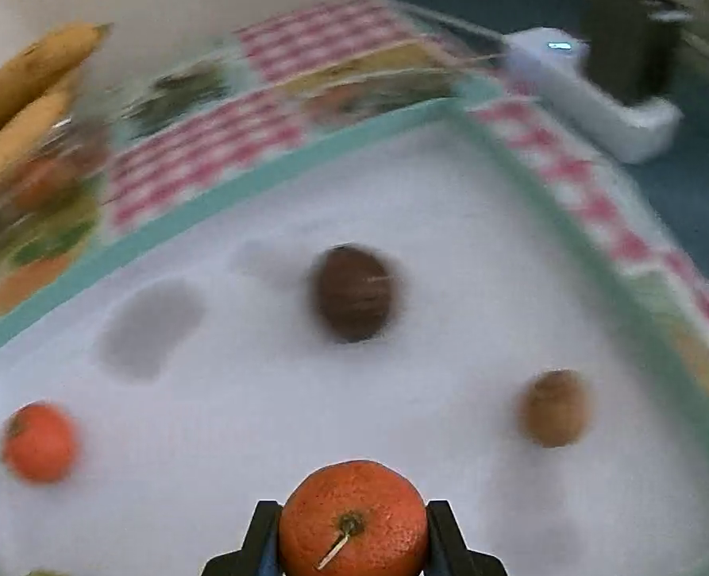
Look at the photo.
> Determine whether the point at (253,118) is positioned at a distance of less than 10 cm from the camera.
No
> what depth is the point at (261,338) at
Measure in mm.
200 mm
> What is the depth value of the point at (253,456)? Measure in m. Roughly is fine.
0.17 m
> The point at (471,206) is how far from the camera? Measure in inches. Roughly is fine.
9 in
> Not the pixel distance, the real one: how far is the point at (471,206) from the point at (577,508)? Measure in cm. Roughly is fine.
14 cm
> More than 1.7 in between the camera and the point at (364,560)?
Yes
